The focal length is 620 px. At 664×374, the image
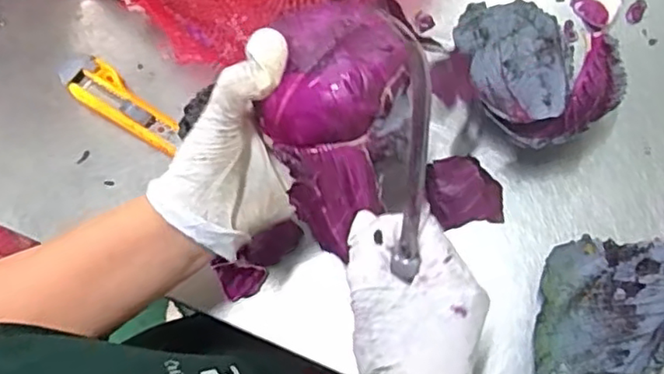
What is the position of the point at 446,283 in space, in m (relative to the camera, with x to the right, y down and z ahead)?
(0.060, 0.050, 0.316)

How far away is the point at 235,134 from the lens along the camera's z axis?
1.202 feet

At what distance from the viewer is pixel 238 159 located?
37.2 centimetres

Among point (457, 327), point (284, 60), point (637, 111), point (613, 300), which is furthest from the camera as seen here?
point (637, 111)

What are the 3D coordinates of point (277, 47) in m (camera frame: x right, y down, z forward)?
(-0.031, -0.079, 0.347)

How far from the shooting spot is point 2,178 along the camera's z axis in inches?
21.36

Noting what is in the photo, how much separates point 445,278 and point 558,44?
0.284 meters

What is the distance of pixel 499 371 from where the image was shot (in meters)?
0.445

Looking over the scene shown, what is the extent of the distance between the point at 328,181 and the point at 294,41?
0.271 feet

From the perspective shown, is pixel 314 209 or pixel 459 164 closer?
pixel 314 209

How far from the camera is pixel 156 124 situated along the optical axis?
526 millimetres

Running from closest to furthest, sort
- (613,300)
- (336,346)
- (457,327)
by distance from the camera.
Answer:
(457,327), (613,300), (336,346)

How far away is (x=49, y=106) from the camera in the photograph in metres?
0.553

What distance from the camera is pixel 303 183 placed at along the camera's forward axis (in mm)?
359

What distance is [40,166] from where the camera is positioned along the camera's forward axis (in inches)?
21.31

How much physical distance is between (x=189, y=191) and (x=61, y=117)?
242mm

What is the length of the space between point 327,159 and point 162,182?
10.2 centimetres

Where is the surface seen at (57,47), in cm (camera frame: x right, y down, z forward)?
(-24.9, -12.7, 57.7)

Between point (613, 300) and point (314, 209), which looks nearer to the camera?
point (314, 209)

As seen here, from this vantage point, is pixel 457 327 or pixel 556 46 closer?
pixel 457 327

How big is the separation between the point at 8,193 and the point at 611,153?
0.502m

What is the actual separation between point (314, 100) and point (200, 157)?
77 millimetres

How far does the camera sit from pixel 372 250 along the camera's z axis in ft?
1.123
